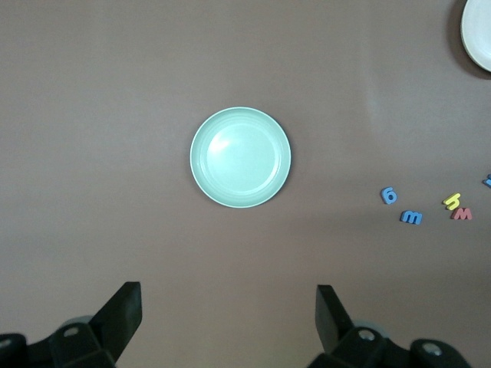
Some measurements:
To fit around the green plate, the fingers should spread 19.9 centimeters.
